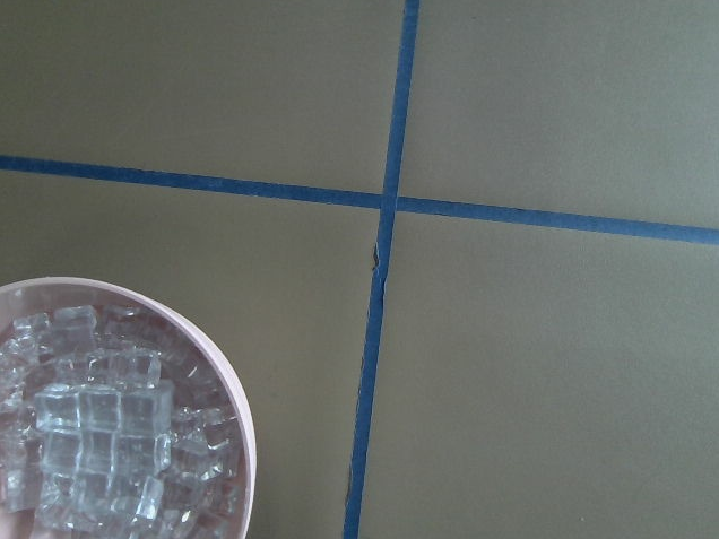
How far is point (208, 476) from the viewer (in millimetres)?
306

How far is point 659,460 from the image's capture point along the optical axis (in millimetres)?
348

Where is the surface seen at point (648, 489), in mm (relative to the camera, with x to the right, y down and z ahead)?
(193, 147, 348)

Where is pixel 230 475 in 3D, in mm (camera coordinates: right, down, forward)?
(-75, 119, 303)

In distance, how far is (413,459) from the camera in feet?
1.167

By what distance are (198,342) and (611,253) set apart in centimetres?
27.0

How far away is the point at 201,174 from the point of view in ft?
1.201

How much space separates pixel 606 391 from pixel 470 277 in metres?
0.118

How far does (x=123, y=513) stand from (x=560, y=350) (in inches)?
11.41

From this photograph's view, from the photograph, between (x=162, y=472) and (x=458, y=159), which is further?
(x=458, y=159)

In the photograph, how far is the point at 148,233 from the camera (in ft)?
1.205

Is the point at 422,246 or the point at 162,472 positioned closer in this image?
the point at 162,472

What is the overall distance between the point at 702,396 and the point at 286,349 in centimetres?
28.1

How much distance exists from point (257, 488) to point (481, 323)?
0.191 metres

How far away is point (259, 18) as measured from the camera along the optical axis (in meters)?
0.366

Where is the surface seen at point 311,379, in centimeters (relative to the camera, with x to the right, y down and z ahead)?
(-3.3, 7.5, 36.0)

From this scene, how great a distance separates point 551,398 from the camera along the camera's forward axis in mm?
352

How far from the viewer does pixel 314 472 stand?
358 mm

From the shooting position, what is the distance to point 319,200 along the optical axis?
36.2cm

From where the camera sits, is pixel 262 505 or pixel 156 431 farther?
pixel 262 505

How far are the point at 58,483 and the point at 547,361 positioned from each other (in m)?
0.314
